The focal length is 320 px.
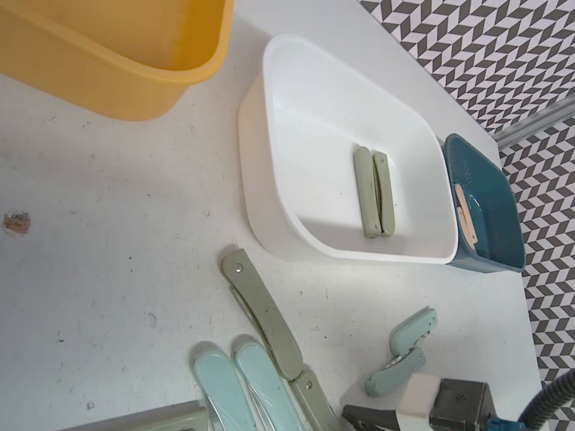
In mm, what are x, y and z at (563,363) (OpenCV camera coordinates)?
(613, 302, 585)

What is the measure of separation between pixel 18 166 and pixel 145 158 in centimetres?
6.3

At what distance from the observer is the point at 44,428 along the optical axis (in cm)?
16.6

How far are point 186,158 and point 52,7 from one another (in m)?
0.102

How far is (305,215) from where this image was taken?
309 millimetres

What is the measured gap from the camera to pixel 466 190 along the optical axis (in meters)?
0.534

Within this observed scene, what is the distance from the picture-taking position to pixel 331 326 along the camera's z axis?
285mm

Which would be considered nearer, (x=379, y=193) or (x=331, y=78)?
(x=331, y=78)

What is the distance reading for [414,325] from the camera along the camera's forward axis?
1.131 feet

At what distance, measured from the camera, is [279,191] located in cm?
21.2

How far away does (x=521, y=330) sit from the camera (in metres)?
0.556

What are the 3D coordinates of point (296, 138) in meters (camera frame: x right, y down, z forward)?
(0.013, -0.070, 0.332)

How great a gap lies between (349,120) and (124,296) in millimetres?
272

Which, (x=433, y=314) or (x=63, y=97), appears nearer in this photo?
(x=63, y=97)

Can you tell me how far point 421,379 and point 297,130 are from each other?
24.7cm

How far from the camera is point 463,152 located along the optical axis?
1.477 feet

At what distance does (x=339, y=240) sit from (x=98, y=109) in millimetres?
212

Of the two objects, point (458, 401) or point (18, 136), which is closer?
point (458, 401)

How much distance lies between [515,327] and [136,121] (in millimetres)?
670

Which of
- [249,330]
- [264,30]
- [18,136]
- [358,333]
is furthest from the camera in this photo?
[264,30]

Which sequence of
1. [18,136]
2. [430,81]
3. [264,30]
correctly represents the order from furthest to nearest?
[430,81]
[264,30]
[18,136]

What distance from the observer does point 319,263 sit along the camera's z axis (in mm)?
298

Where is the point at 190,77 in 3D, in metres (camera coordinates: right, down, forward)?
(-0.050, -0.069, 0.195)
